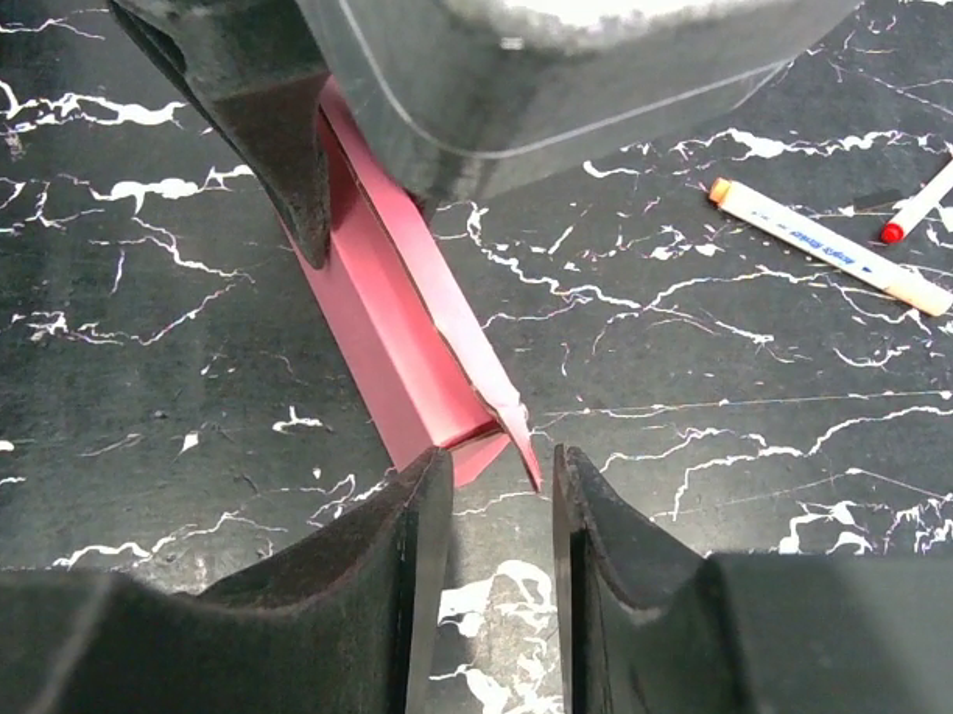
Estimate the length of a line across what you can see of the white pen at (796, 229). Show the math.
Physical size: about 12.3 cm
Opposite edges: (712, 186), (949, 307)
Size in the image = sqrt((949 - 712)^2 + (307 - 186)^2) = 266 px
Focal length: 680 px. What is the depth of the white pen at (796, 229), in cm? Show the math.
Depth = focal length * physical size / size in the image = 680 * 12.3 / 266 = 31.4 cm
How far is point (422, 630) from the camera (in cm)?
11.7
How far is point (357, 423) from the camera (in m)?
0.240
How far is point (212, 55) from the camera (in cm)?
7.8
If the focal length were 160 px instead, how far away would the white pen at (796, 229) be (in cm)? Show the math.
Depth = focal length * physical size / size in the image = 160 * 12.3 / 266 = 7.4 cm
